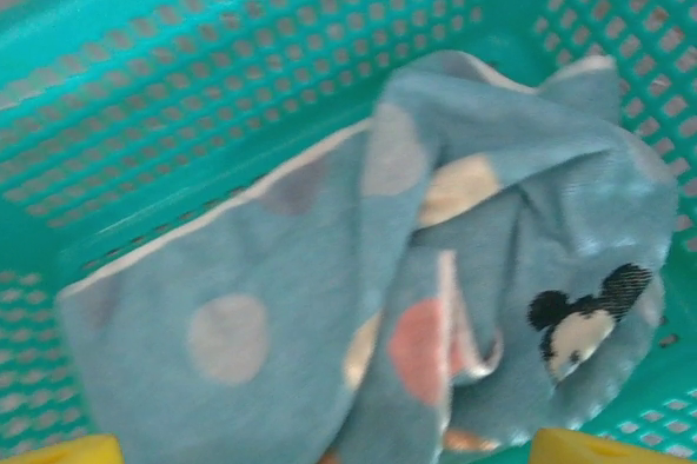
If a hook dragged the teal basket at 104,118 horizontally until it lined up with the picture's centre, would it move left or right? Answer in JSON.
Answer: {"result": "right"}
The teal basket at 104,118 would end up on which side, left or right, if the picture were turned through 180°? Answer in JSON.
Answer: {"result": "right"}
